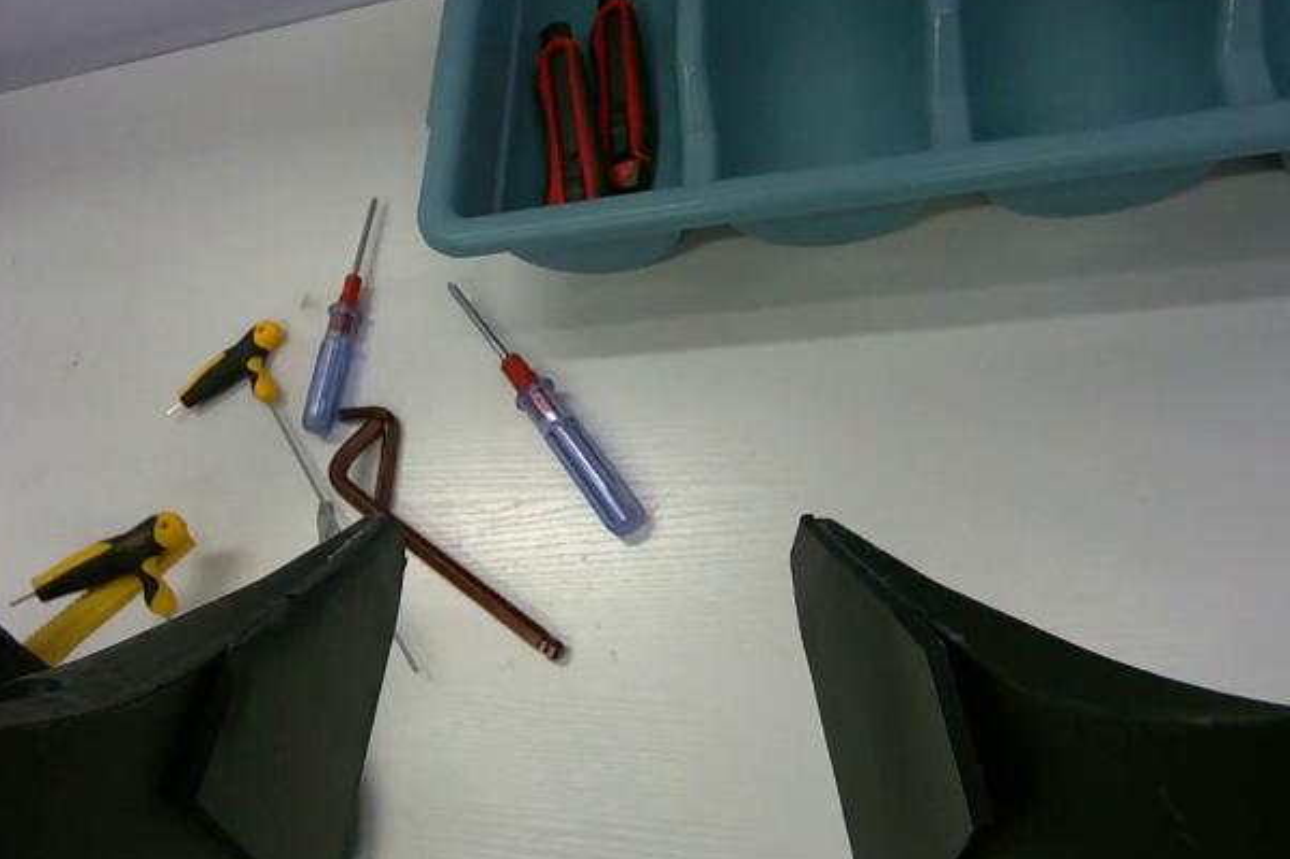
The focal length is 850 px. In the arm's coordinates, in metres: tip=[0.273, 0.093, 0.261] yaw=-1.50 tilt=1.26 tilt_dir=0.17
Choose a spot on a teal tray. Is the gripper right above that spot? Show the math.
Teal tray: pixel (881, 184)
Where the gripper would land: (774, 676)
Gap right in the picture ≈ 0.070 m
Gap up in the picture ≈ 0.185 m
Picture right, in the arm's axes = (cos(yaw), sin(yaw)) = (cos(-1.50), sin(-1.50)) = (0.071, -0.997)
Picture up, in the arm's axes = (-sin(yaw), cos(yaw)) = (0.997, 0.071)
Move = gap right × picture right + gap up × picture up = 0.070 × (0.071, -0.997) + 0.185 × (0.997, 0.071) = (0.189, -0.057) m
Target = tip + move = (0.273, 0.093) + (0.189, -0.057) = (0.462, 0.036) m
Distance to move = √(0.189² + (-0.057)²) = 0.197 m
Lined up (within 0.02 m)? 0.197 ≥ 0.02, so no
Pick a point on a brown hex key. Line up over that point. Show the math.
Brown hex key: pixel (461, 575)
Where the gripper would land: (774, 676)
Gap right in the picture ≈ -0.154 m
Gap up in the picture ≈ 0.054 m
Picture right, in the arm's axes = (cos(yaw), sin(yaw)) = (cos(-1.50), sin(-1.50)) = (0.071, -0.997)
Picture up, in the arm's axes = (-sin(yaw), cos(yaw)) = (0.997, 0.071)
Move = gap right × picture right + gap up × picture up = -0.154 × (0.071, -0.997) + 0.054 × (0.997, 0.071) = (0.043, 0.157) m
Target = tip + move = (0.273, 0.093) + (0.043, 0.157) = (0.316, 0.250) m
Distance to move = √(0.043² + 0.157²) = 0.163 m
Lined up already (within 0.02 m)? 0.163 ≥ 0.02, so no
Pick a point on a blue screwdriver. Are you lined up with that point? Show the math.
Blue screwdriver: pixel (576, 453)
Where the gripper would land: (774, 676)
Gap right in the picture ≈ -0.090 m
Gap up in the picture ≈ 0.112 m
Picture right, in the arm's axes = (cos(yaw), sin(yaw)) = (cos(-1.50), sin(-1.50)) = (0.071, -0.997)
Picture up, in the arm's axes = (-sin(yaw), cos(yaw)) = (0.997, 0.071)
Move = gap right × picture right + gap up × picture up = -0.090 × (0.071, -0.997) + 0.112 × (0.997, 0.071) = (0.105, 0.098) m
Target = tip + move = (0.273, 0.093) + (0.105, 0.098) = (0.378, 0.191) m
Distance to move = √(0.105² + 0.098²) = 0.144 m
Lined up (within 0.02 m)? 0.144 ≥ 0.02, so no
